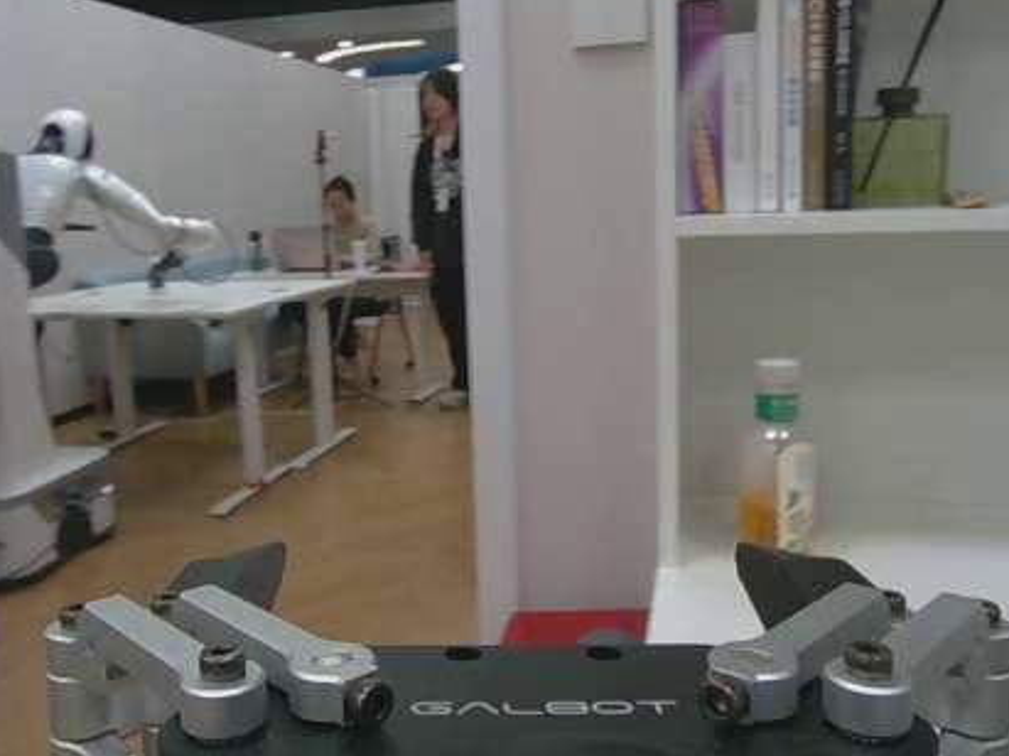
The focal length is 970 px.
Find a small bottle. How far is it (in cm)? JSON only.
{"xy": [779, 460], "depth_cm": 90.6}
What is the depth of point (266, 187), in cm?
560.7
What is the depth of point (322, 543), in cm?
311.1
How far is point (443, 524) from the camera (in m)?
3.261
